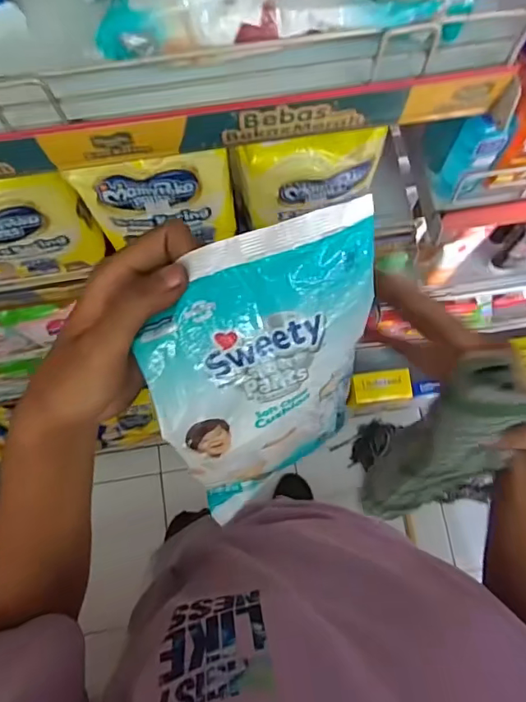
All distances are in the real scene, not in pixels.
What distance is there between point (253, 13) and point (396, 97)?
11.5 cm

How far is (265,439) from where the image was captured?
0.949 ft

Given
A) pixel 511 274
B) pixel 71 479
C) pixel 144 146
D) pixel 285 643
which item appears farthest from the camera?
pixel 511 274

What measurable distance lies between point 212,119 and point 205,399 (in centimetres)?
19.7

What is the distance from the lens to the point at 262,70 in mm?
316

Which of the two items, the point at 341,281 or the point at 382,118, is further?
the point at 382,118

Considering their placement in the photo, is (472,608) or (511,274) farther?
(511,274)

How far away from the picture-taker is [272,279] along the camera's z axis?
0.245 m

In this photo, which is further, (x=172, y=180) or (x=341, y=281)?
(x=172, y=180)

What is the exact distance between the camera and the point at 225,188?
18.28 inches

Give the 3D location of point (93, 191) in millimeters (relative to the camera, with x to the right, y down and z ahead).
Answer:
(-141, -133, 414)

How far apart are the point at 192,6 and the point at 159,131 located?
0.078 metres

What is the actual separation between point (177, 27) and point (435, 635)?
0.386m

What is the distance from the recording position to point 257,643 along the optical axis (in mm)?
275

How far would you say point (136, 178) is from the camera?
40.4 cm

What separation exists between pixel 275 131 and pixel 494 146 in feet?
0.747

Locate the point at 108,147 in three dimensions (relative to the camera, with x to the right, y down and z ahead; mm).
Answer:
(-107, -141, 344)

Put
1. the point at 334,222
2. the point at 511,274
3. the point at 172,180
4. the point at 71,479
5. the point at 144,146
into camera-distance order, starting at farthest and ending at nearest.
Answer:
the point at 511,274 → the point at 172,180 → the point at 144,146 → the point at 71,479 → the point at 334,222

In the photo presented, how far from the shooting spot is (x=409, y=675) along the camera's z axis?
0.842 feet

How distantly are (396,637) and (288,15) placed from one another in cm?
35.6

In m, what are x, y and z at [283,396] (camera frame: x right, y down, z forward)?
(0.011, 0.025, 0.268)

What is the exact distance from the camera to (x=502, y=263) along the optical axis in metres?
0.801

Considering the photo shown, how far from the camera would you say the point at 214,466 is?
0.290 m
